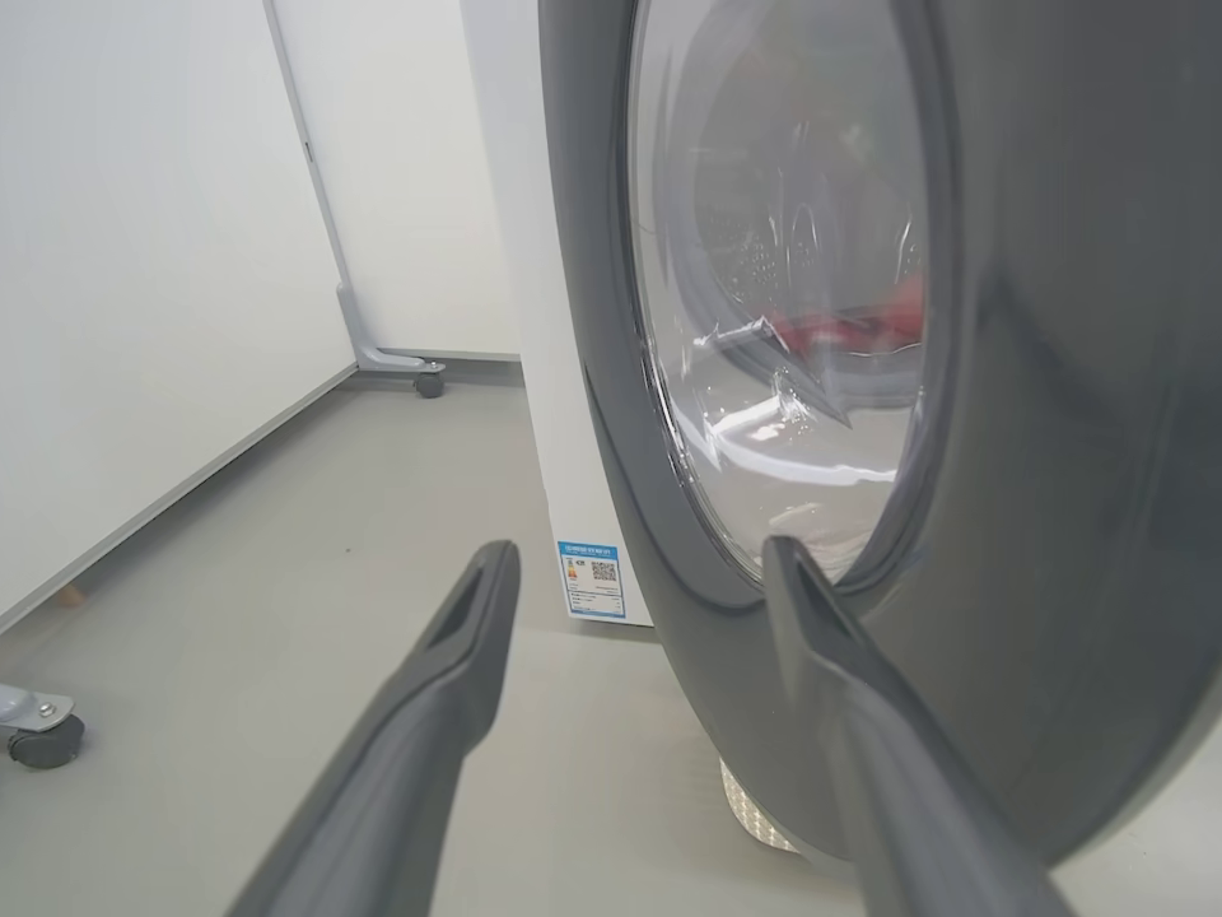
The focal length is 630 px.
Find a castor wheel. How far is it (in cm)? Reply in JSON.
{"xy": [45, 749], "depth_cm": 59.8}
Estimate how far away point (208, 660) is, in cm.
68.2
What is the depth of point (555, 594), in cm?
72.5
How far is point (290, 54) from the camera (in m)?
0.94
